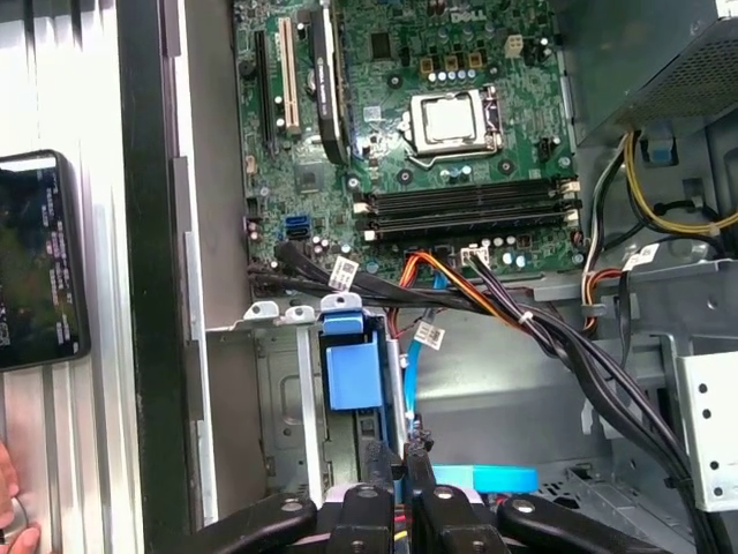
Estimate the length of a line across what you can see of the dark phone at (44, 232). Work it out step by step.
True size ≈ 16.6 cm
Endpoints: (44, 150), (44, 364)
Size in the image = 364 − 150 = 214 px
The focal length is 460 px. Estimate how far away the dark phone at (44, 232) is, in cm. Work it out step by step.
Depth = focal length × true size ÷ size in the image = 460 × 16.6 ÷ 214 = 35.7 cm
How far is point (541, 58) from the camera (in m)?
0.340
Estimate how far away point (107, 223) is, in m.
0.361
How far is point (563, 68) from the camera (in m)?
0.347
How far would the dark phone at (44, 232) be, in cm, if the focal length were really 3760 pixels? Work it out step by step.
Depth = focal length × true size ÷ size in the image = 3760 × 16.6 ÷ 214 = 291.7 cm
